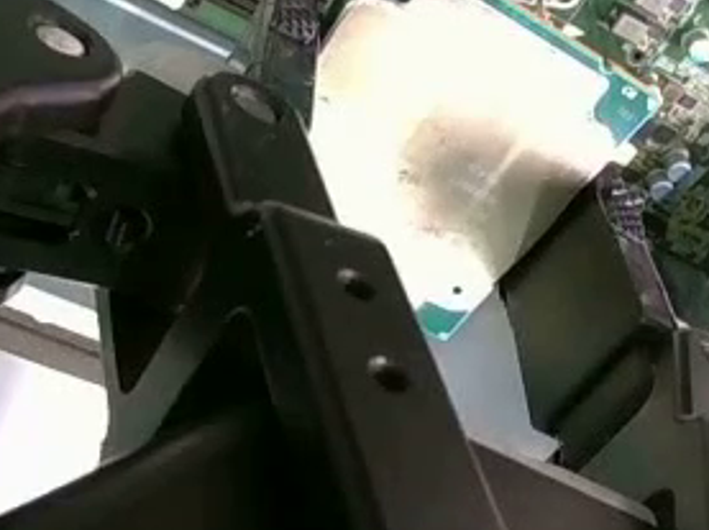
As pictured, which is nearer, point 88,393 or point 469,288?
point 469,288

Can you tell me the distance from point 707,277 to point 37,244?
29.8cm

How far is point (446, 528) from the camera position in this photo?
0.07 meters

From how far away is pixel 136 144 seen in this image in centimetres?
11.5

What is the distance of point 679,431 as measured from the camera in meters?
0.12

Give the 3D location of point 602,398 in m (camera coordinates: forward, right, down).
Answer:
(0.137, 0.034, 0.018)

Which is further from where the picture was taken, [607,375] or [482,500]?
[607,375]

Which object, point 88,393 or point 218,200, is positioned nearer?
point 218,200

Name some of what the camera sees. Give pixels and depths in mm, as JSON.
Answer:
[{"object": "cpu", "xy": [464, 136], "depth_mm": 152}]

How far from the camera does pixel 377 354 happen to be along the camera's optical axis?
86mm

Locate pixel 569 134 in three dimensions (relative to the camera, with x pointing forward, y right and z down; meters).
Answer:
(0.154, 0.032, -0.019)

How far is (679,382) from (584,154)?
0.04m

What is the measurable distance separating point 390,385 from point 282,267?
0.01 meters

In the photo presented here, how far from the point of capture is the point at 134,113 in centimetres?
11.9

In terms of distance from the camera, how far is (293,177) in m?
0.11

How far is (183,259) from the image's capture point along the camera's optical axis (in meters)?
0.12

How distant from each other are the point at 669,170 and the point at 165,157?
26.4cm

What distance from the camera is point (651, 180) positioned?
1.153 ft
